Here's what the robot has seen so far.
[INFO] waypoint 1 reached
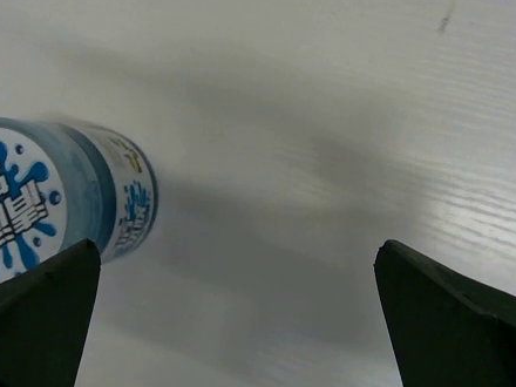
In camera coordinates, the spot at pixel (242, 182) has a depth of 210 mm.
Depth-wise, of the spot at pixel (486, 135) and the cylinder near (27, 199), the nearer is the cylinder near (27, 199).
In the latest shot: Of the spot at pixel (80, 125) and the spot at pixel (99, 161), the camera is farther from the spot at pixel (80, 125).
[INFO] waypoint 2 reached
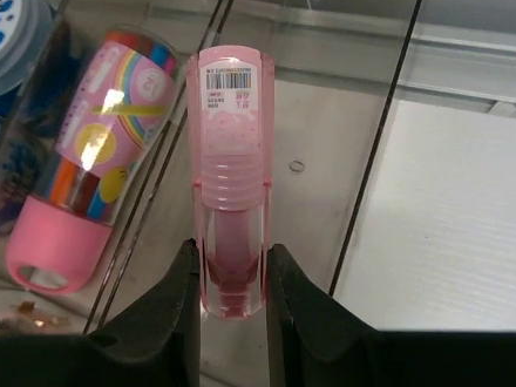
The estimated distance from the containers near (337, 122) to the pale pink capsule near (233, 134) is 111 mm.
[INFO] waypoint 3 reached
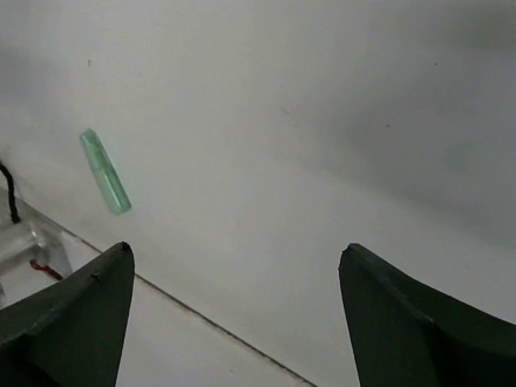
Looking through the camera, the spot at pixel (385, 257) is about 275 mm away.
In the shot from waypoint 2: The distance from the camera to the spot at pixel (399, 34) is 253 mm.
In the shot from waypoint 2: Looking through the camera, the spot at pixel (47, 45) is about 213 mm away.
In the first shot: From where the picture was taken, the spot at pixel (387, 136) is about 196 mm away.
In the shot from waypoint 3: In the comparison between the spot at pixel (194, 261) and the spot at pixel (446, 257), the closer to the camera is the spot at pixel (446, 257).
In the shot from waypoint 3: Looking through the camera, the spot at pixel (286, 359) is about 389 mm away.
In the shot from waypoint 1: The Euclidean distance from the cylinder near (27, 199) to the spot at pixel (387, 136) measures 142 mm.
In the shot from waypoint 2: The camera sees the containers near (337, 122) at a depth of 236 mm.
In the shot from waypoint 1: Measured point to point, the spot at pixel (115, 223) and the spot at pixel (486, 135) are 153 mm apart.
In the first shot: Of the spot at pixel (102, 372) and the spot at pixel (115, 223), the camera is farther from the spot at pixel (102, 372).
